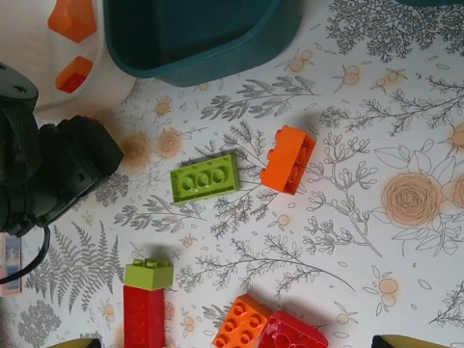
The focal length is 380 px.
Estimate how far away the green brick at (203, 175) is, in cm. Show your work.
Physical span ≈ 3.2 cm
Edge pixels: (200, 163), (209, 197)
Apparent span = √((209 - 200)² + (197 - 163)²) = 35 px
Depth = focal length · physical span / apparent span = 380 · 3.2 / 35 = 34.7 cm
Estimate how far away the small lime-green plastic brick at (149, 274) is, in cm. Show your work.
Physical span ≈ 4.4 cm
Edge pixels: (124, 272), (172, 277)
Apparent span = √((172 - 124)² + (277 - 272)²) = 48 px
Depth = focal length · physical span / apparent span = 380 · 4.4 / 48 = 34.8 cm
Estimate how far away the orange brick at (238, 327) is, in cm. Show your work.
Physical span ≈ 3.0 cm
Edge pixels: (225, 320), (258, 338)
Apparent span = √((258 - 225)² + (338 - 320)²) = 38 px
Depth = focal length · physical span / apparent span = 380 · 3.0 / 38 = 30.0 cm
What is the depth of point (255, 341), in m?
0.299
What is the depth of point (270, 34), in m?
0.274
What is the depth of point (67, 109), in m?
0.363
